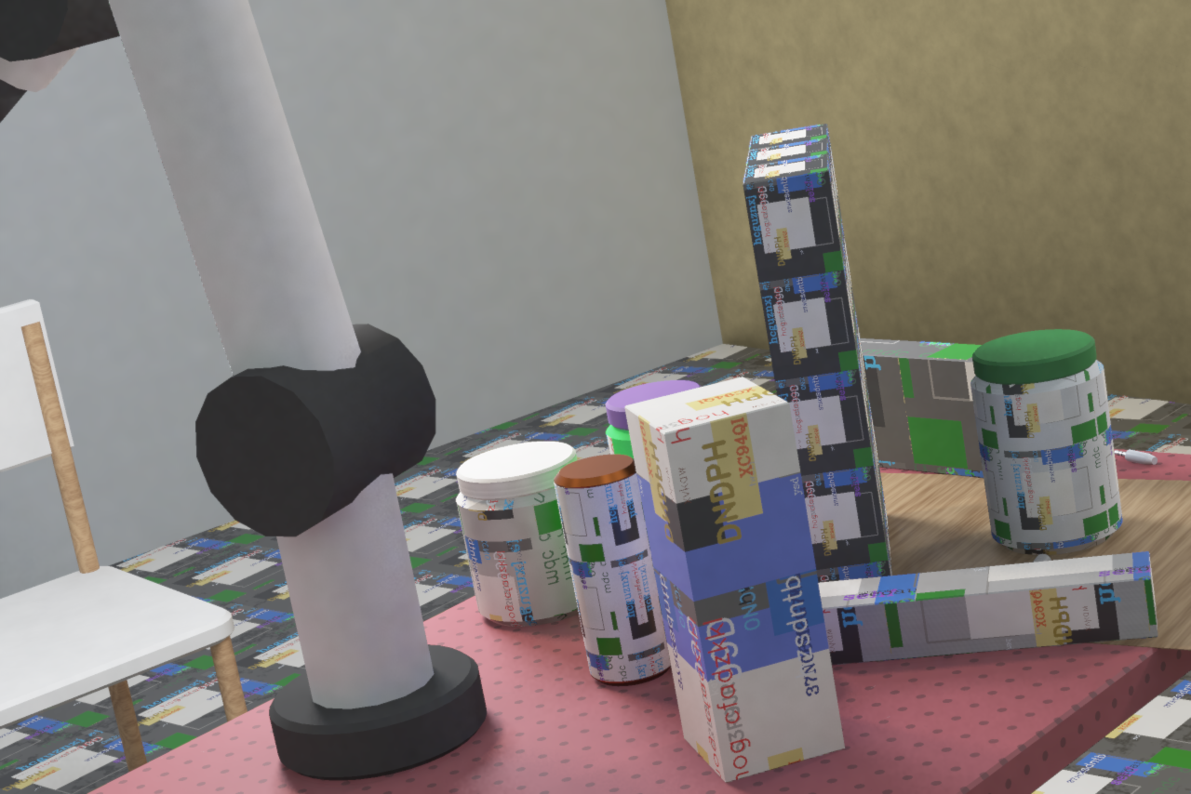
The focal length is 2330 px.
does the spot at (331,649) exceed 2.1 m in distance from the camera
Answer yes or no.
no
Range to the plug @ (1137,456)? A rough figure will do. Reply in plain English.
Roughly 1.6 m.
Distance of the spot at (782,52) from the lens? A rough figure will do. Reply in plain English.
It's roughly 5.3 m from the lens.
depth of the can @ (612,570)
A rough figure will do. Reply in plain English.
Roughly 1.4 m from the viewpoint.
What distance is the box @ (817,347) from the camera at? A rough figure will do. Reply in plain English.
Maybe 1.4 m.
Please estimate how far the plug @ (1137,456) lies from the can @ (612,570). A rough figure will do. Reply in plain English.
About 0.5 m.
